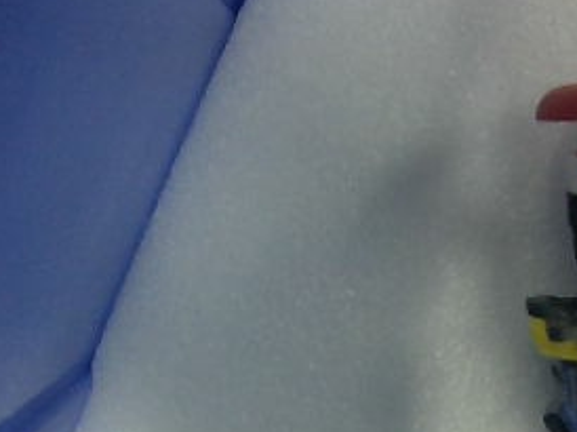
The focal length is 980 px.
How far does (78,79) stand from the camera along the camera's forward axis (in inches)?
4.38

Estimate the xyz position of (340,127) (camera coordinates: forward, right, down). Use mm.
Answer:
(182, 10, -16)

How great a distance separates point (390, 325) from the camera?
0.605ft

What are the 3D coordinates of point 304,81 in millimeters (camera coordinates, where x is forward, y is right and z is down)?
(182, 3, -24)

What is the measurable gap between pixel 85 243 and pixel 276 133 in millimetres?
50

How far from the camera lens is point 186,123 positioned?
0.586ft

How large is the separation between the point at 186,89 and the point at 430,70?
45 millimetres

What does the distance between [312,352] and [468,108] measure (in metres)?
0.05

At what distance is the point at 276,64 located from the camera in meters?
0.18

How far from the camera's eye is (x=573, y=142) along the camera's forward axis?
0.18 meters

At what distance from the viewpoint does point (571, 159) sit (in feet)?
0.53

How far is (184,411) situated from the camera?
187mm

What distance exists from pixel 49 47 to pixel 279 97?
0.284 feet

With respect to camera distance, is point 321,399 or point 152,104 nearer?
point 152,104

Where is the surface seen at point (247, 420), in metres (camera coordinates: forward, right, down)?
(0.187, -0.008, 0.039)

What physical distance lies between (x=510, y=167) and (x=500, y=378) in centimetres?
4.0

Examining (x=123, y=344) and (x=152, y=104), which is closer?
(x=152, y=104)

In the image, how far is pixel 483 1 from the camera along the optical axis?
7.08 inches

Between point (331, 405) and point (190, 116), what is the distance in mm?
60

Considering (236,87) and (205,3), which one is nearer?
(205,3)

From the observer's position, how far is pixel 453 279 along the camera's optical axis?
0.18 m
